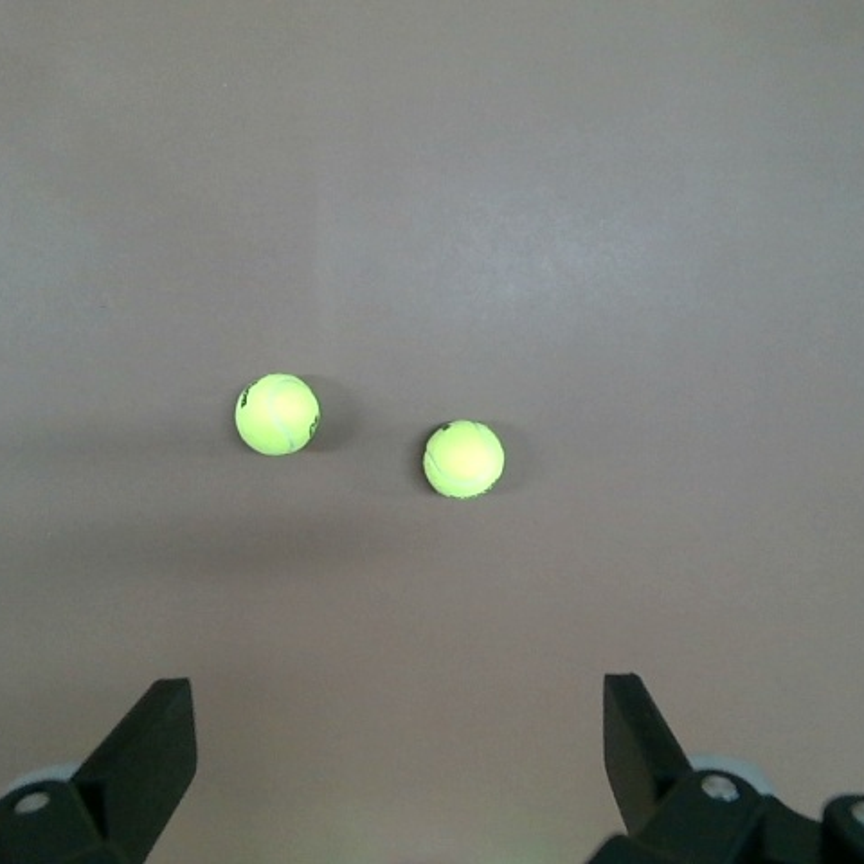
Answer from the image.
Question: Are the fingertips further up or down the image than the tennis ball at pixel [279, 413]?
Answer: down

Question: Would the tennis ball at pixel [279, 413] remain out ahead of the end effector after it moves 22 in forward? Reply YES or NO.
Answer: NO

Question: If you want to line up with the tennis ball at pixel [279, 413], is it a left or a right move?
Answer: left

